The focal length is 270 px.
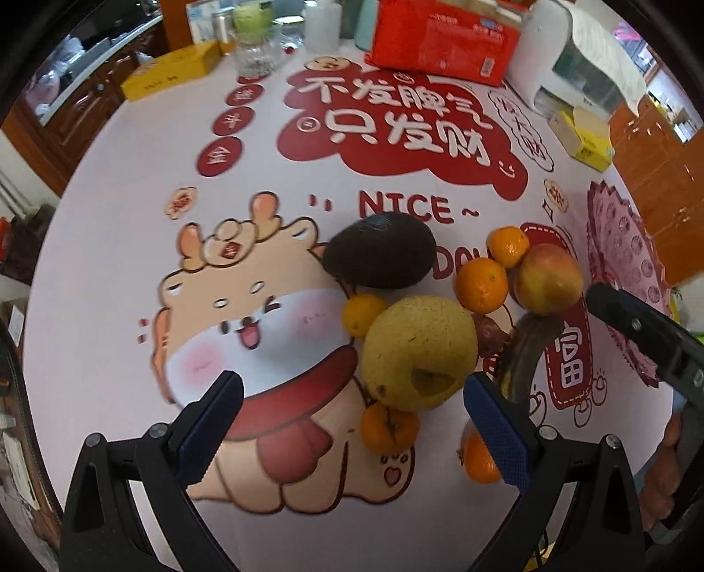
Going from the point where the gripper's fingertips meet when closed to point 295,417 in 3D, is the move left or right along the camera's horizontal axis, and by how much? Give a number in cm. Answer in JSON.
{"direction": "left", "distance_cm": 3.9}

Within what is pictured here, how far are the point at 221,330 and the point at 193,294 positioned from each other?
41 millimetres

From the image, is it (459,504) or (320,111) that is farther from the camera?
(320,111)

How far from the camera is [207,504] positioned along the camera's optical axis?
0.146 m

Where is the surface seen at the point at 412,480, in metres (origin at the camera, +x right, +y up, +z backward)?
(0.047, -0.140, -0.170)

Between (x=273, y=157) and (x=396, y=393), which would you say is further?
(x=273, y=157)

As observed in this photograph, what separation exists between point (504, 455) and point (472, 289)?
0.141 m

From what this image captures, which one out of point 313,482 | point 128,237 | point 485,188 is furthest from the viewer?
point 485,188

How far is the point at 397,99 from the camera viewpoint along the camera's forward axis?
0.295 m

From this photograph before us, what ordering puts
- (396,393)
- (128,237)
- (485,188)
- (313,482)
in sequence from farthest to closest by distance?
(485,188), (128,237), (313,482), (396,393)

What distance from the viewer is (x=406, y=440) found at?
0.499 ft

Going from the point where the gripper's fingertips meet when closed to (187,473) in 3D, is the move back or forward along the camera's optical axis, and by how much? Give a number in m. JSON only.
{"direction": "back", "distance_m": 0.072}

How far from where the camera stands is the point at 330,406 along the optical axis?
7.18 inches

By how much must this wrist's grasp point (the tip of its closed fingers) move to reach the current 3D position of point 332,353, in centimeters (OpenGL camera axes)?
(-1.3, -0.5, -6.3)

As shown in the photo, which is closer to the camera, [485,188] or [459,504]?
[459,504]

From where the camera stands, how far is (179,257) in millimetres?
202

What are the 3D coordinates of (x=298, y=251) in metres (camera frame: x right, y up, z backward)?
(-0.042, 0.038, -0.214)

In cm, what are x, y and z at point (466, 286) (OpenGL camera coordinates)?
(8.8, 0.9, -19.4)

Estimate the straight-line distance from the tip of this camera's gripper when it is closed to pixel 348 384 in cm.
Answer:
6.4

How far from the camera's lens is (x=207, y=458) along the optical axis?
7.3 centimetres

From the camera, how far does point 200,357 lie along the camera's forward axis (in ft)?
0.595

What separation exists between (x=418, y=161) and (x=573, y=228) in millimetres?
238

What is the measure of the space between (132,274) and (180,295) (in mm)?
67

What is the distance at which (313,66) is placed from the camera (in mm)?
311

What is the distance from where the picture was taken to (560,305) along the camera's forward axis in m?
0.173

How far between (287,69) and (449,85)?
26.9 centimetres

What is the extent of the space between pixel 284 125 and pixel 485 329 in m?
0.293
